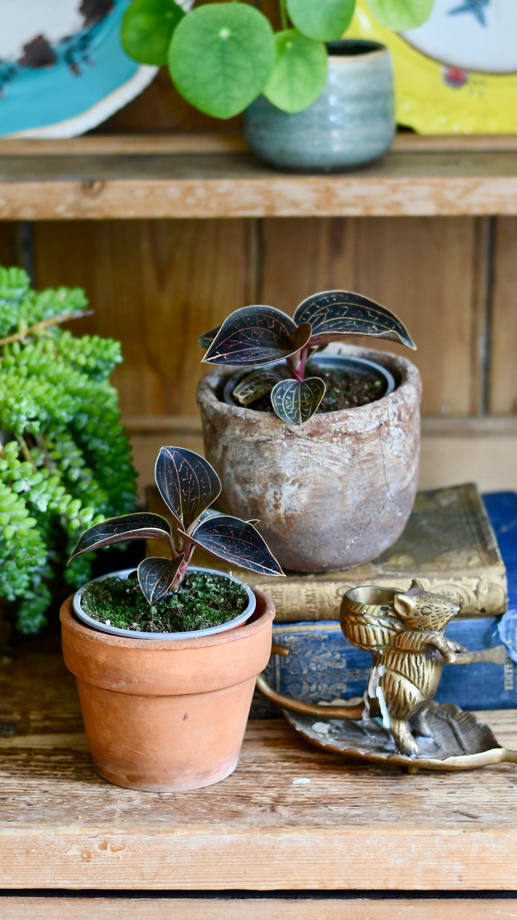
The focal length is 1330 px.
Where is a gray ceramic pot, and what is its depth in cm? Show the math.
Pixel: (319, 471)
Edges: (212, 466), (417, 471)
Size in the image = √((417 − 212)² + (471 − 466)²) = 205 px
Physical size ≈ 10.4 cm
Distance = focal length × physical size ÷ size in the image = 1330 × 10.4 ÷ 205 = 67.5 cm
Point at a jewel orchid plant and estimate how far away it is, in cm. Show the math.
Pixel: (293, 346)
Edges: (207, 363), (391, 313)
Size in the image = √((391 − 207)² + (363 − 313)²) = 191 px
Physical size ≈ 9.6 cm
Distance = focal length × physical size ÷ size in the image = 1330 × 9.6 ÷ 191 = 66.8 cm
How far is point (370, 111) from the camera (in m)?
0.747
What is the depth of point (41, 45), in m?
0.831
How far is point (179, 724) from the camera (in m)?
0.625
